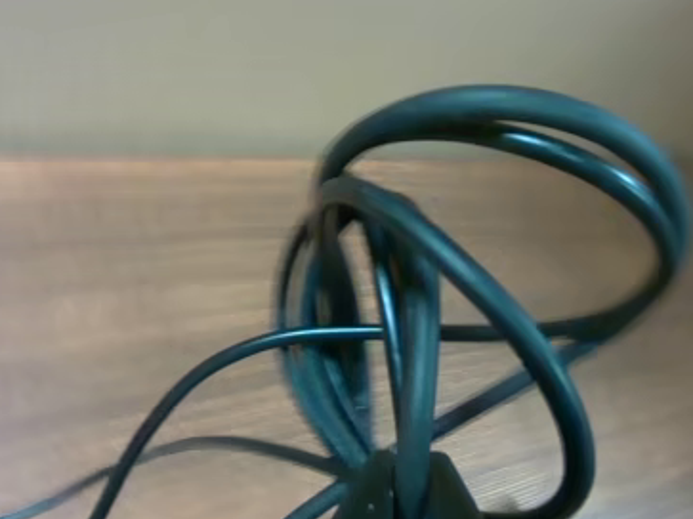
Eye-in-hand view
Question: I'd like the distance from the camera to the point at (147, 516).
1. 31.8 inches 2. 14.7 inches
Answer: 2

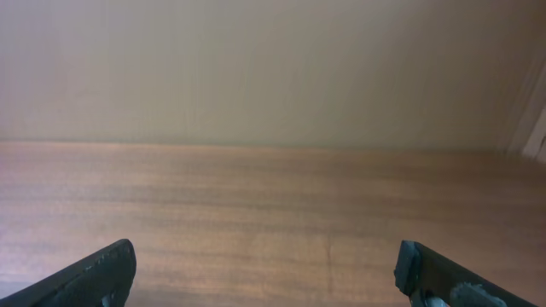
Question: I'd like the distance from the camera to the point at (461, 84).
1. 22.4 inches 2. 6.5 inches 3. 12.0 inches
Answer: 1

